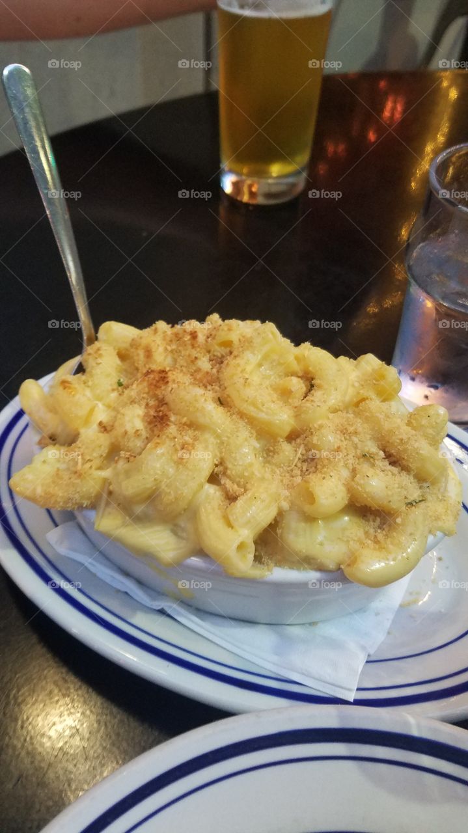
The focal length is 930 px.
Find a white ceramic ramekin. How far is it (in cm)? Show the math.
Location: (243, 592)
Endpoints: (91, 540), (375, 597)
Span in the image = sqrt((375 - 91)^2 + (597 - 540)^2) = 290 px
Actual span: about 11.1 cm
Distance from the camera = focal length * actual span / span in the image = 930 * 11.1 / 290 = 35.6 cm
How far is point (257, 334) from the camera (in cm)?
40.3
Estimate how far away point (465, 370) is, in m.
0.48
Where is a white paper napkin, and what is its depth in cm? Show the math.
Location: (261, 643)
Endpoints: (49, 541), (366, 658)
Span in the image = sqrt((366 - 49)^2 + (658 - 541)^2) = 338 px
Actual span: about 13.0 cm
Distance from the camera = focal length * actual span / span in the image = 930 * 13.0 / 338 = 35.8 cm
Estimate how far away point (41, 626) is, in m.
0.36
